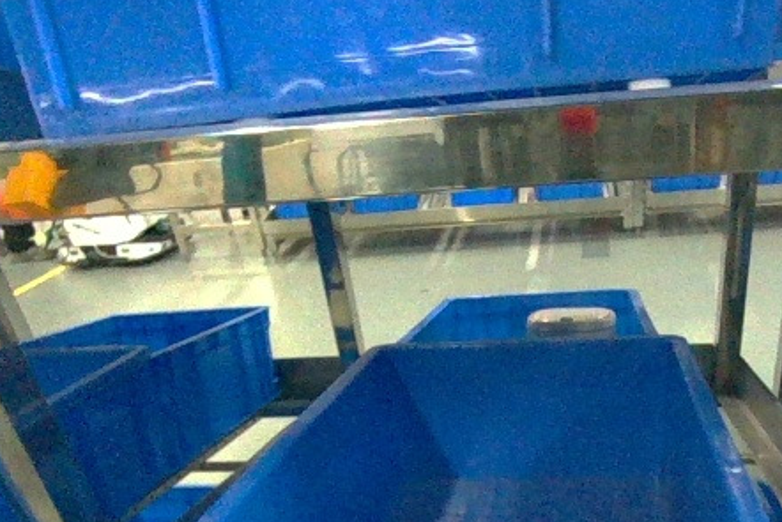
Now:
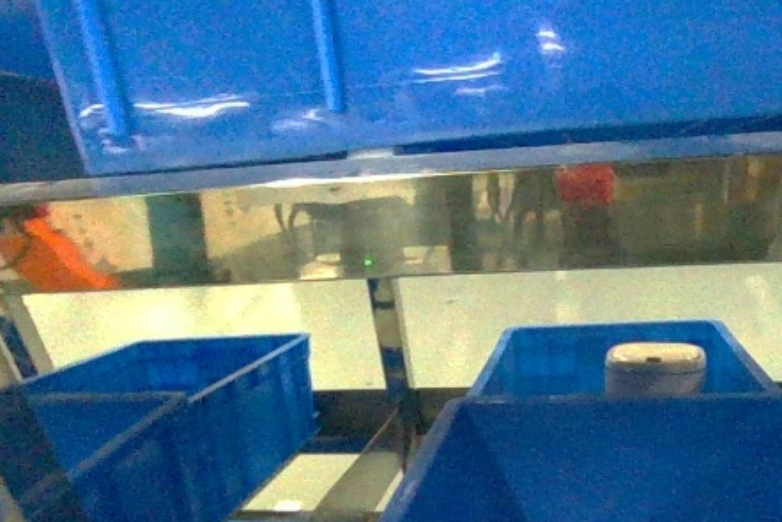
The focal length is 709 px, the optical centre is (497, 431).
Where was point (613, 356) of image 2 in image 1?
[533, 318]
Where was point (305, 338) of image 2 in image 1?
[263, 310]
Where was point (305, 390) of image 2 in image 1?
[265, 356]
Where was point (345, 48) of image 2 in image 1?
[226, 45]
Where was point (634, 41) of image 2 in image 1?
[422, 39]
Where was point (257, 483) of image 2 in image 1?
[219, 436]
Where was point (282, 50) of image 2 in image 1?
[181, 46]
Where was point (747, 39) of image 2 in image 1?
[498, 37]
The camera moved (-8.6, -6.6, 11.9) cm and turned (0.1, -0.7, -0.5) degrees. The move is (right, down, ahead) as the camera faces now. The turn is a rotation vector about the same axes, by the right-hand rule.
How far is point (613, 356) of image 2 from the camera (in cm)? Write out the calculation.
Same point in image 1: (533, 318)
Lens distortion: small
With the camera's turn undone = (533, 318) rotated by (-0.1, 0.7, 0.5) degrees = (543, 320)
Disparity in x = 543 − 613 = -70 px
Pixels from centre = 543 − 497 = 46 px
Depth = (focal length × move right − pixels from centre × move ahead) / disparity = (709 × (-8.6) − 46 × 11.9) / (-70) = (-6097.4 − 547.4) / (-70) = -6644.8 / (-70) = 94.9 cm
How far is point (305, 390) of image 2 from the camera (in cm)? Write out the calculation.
Same point in image 1: (265, 356)
Lens distortion: small
With the camera's turn undone = (265, 356) rotated by (-0.1, 0.7, 0.5) degrees = (275, 356)
Disparity in y = 356 − 390 = -34 px
Pixels from centre = 356 − 431 = -75 px
Depth = (focal length × move down − pixels from centre × move ahead) / disparity = (709 × (-6.6) − (-75) × 11.9) / (-34) = (-4679.4 − (-892.5)) / (-34) = -3786.9 / (-34) = 111.4 cm
